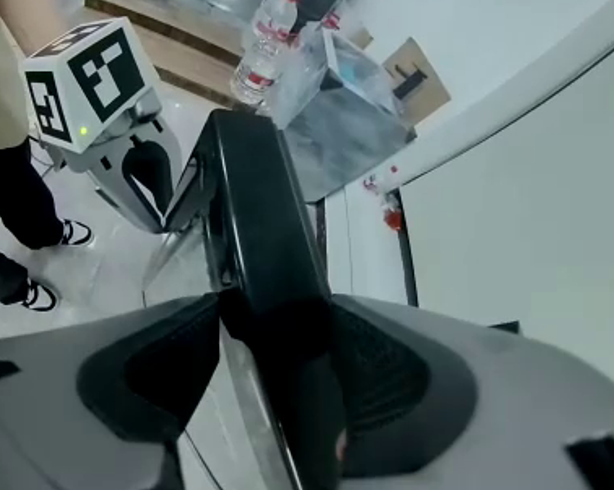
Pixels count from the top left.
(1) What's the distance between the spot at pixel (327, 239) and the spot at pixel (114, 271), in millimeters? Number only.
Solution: 1125
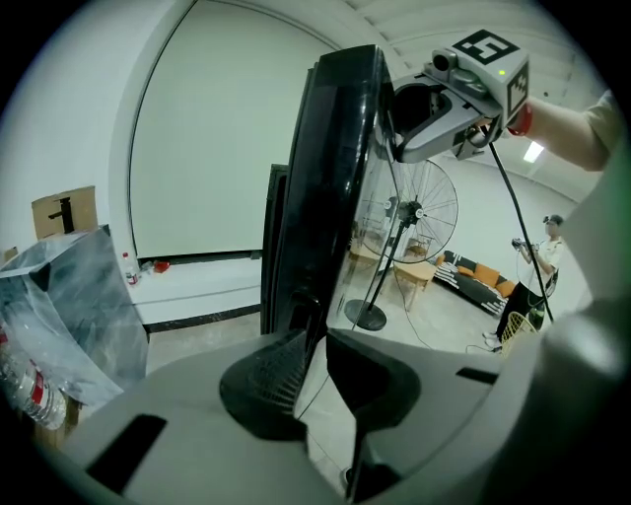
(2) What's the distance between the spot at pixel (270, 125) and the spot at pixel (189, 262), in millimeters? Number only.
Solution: 1213
